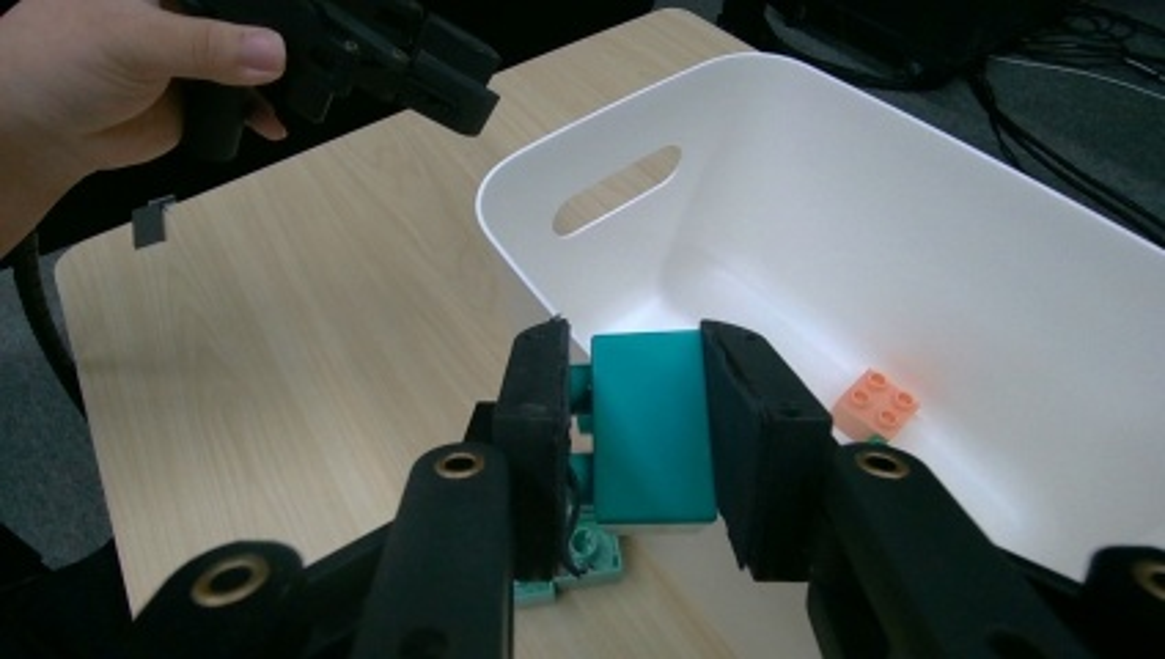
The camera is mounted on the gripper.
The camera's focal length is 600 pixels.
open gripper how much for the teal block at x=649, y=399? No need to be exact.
About 18 millimetres, judging by the image.
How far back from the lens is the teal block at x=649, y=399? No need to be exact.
Depth: 95 millimetres.
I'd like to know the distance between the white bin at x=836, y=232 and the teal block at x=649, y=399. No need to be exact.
Roughly 262 millimetres in a straight line.
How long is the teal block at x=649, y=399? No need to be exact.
Looks like 31 millimetres.
